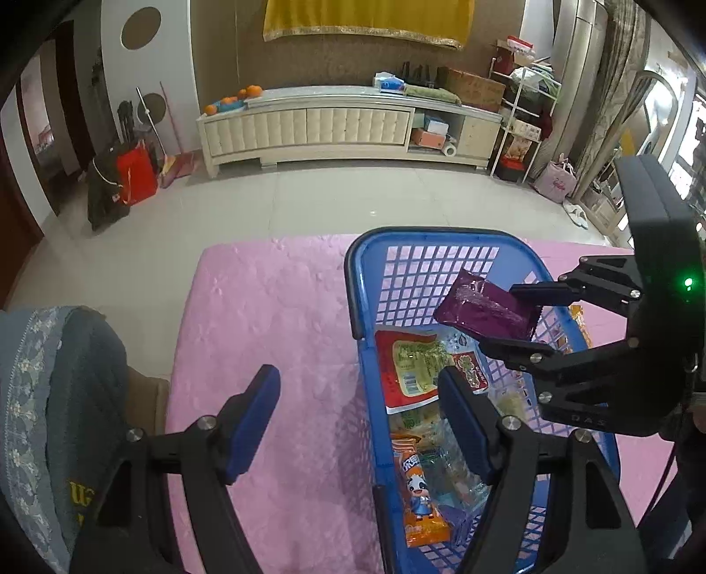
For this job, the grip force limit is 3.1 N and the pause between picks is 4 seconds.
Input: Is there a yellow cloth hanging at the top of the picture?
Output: Yes, a yellow cloth hangs there.
Input: Would you say pixel (576, 290) or pixel (227, 147) is farther from the camera? Tell me briefly.
Output: I'd go with pixel (227, 147).
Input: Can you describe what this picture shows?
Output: A black robotic gripper holds a shiny packet over a basket of snack packets on a pink-covered table, with a living space behind it.
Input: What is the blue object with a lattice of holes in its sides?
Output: A plastic basket
Input: Please identify which of the orange packet at (420, 499) and the pink cloth at (272, 326) is nearest the camera. Tell me briefly.
Output: The orange packet, I think.
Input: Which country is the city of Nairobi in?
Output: Kenya
Input: Depth ordering question: the red-and-green packet at (409, 366) in front of the purple snack packet at (481, 304) relative to the camera?
Output: No.
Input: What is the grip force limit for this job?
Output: The grip force limit is 3.1 N.
